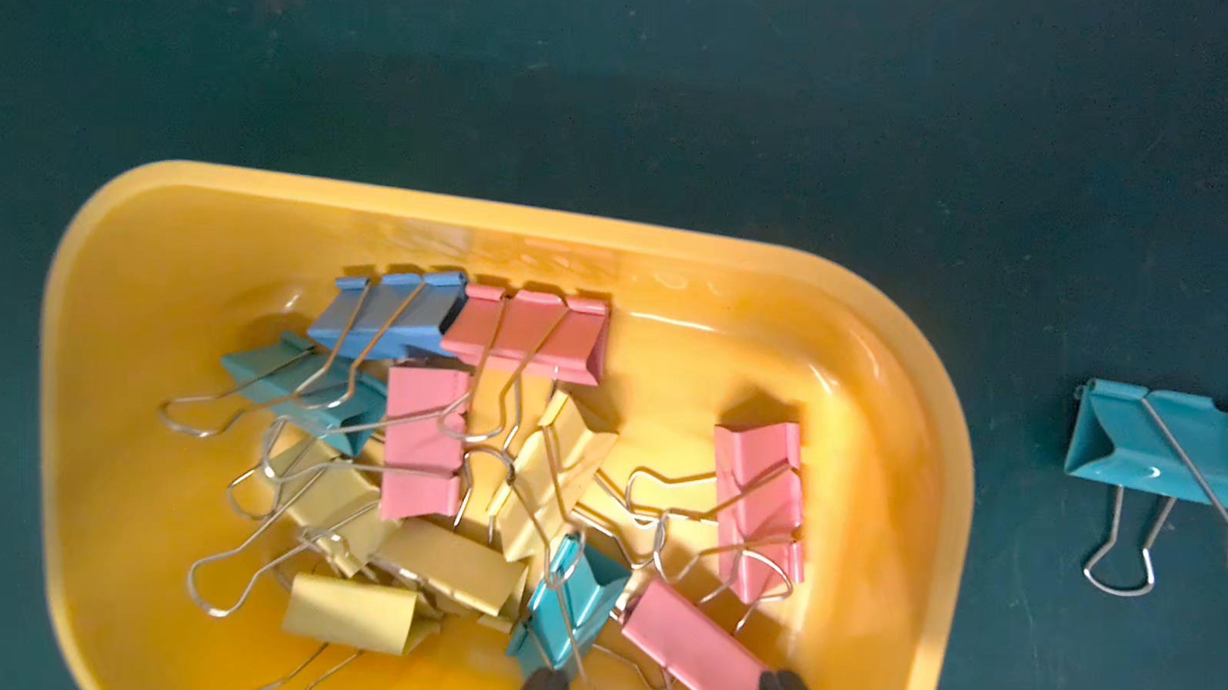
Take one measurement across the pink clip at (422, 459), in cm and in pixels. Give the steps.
True size ≈ 5.0 cm
Edge pixels: (418, 516), (429, 368)
Size in pixels = √((429 - 418)² + (516 - 368)²) = 148 px
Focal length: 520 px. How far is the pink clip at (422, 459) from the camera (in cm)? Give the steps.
Distance = focal length × true size / size in pixels = 520 × 5.0 / 148 = 17.6 cm
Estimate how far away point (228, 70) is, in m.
0.204
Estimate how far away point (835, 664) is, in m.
0.161
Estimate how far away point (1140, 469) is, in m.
0.145
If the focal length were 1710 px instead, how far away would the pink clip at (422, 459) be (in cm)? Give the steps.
Distance = focal length × true size / size in pixels = 1710 × 5.0 / 148 = 57.8 cm
